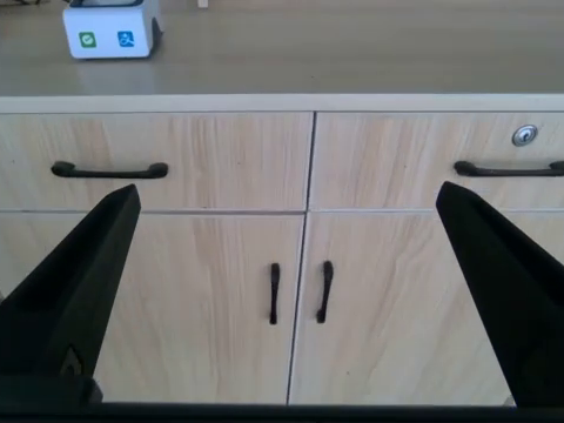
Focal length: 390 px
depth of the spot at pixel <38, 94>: 0.36 metres
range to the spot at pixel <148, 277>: 0.52 metres
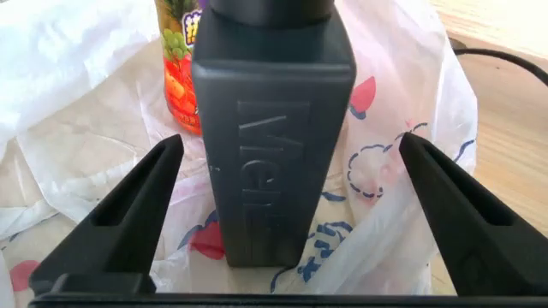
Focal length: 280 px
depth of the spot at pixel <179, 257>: 0.13 metres
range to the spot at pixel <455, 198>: 0.09 metres
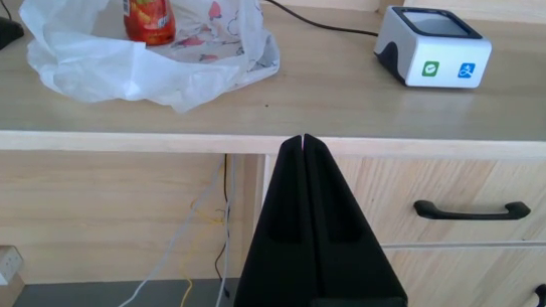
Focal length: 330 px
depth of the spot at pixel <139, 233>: 1.01 metres
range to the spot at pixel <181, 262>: 1.11 metres
